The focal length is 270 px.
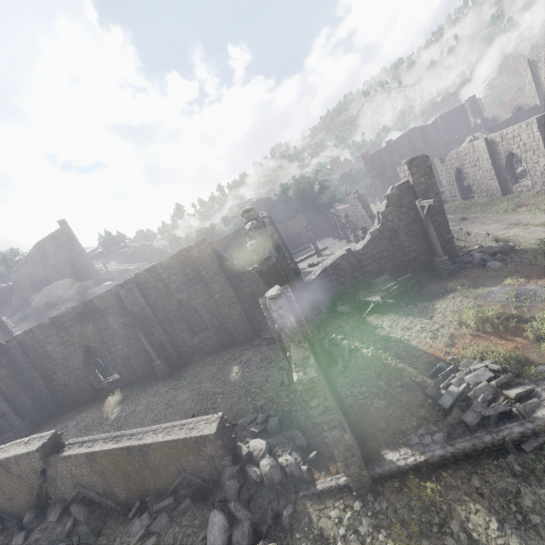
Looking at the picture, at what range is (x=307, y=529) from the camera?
7.33m

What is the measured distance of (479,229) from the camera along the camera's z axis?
822 inches

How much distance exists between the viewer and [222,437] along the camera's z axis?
358 inches

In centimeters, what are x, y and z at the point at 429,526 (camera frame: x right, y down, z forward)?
(373, 603, 646)

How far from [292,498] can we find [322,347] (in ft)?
16.9

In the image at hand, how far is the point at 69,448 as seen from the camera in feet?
32.7

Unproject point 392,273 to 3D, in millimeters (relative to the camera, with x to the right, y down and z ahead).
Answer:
(7828, 84, 17828)

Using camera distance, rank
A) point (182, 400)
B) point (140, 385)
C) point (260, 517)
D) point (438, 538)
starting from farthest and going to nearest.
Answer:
1. point (140, 385)
2. point (182, 400)
3. point (260, 517)
4. point (438, 538)

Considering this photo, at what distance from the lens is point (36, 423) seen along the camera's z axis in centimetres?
1895

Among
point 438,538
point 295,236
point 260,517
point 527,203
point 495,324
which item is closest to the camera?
point 438,538

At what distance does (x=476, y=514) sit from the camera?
6305 millimetres

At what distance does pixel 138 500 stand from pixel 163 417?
421cm

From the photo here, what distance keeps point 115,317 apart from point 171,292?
435 centimetres

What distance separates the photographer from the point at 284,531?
7.45m

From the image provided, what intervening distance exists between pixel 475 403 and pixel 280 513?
254 inches

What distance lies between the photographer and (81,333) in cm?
1880

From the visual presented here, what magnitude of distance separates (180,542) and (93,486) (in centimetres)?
383

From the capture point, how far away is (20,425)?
17.9 metres

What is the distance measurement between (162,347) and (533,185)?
107 ft

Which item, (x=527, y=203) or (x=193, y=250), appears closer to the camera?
(x=193, y=250)

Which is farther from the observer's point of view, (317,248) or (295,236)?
(295,236)

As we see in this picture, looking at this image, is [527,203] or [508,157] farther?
[508,157]

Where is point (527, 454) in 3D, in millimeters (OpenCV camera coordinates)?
(6332, 4514, 6766)
